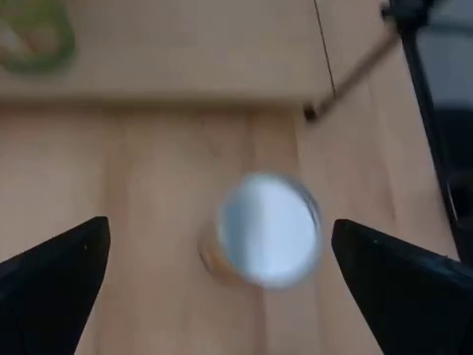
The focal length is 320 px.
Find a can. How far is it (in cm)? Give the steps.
Position in the image: (261, 243)
Edge pixels: (253, 284), (273, 173)
Apparent size = √((273 - 253)² + (284 - 173)²) = 113 px
Physical size ≈ 7.0 cm
Depth = focal length × physical size / apparent size = 320 × 7.0 / 113 = 19.8 cm
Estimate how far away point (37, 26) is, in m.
0.225
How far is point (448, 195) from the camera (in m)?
0.314
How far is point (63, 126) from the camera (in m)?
0.301
